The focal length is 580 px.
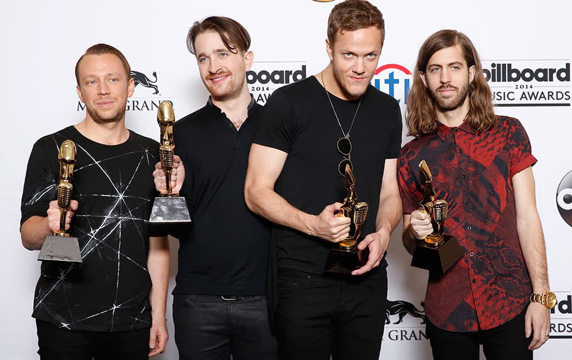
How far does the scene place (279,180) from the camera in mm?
2066

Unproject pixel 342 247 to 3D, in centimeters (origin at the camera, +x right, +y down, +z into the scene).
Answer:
(19, 22, 191)

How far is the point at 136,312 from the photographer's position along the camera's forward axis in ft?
6.83

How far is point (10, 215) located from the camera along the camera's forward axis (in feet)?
10.3

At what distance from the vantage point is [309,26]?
3.13m

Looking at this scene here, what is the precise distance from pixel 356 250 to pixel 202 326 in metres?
0.68

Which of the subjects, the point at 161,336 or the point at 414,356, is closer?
the point at 161,336

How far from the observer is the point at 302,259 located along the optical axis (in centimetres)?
199

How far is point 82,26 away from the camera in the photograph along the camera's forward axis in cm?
314

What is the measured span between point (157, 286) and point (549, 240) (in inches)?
84.8

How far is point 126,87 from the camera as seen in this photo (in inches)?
88.0

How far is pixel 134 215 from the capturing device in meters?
2.11

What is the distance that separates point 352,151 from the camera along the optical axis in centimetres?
205

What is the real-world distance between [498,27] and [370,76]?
1.51 m

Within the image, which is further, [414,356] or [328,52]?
[414,356]

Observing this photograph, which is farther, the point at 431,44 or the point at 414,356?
the point at 414,356

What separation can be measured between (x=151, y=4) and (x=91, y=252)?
162cm

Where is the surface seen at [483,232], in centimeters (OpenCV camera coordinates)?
(72, 19, 212)

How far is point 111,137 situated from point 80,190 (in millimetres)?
235

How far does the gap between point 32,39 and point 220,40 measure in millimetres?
1419

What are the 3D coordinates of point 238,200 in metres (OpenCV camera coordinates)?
(-0.18, 0.08, 2.19)
